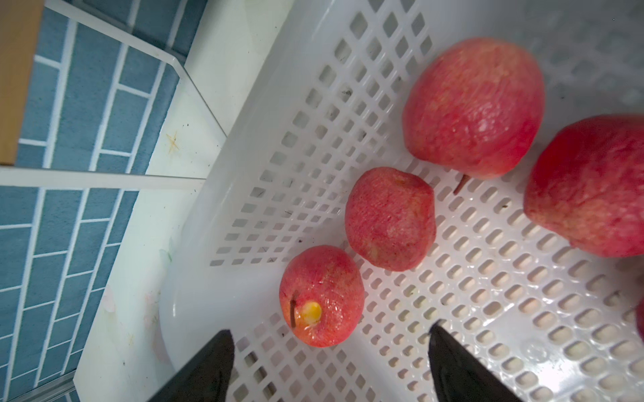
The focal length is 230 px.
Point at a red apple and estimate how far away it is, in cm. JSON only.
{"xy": [320, 286], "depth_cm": 14.3}
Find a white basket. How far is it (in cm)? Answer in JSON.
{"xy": [535, 302], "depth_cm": 13.5}
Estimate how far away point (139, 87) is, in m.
0.296
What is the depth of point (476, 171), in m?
0.111
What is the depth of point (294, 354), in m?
0.161
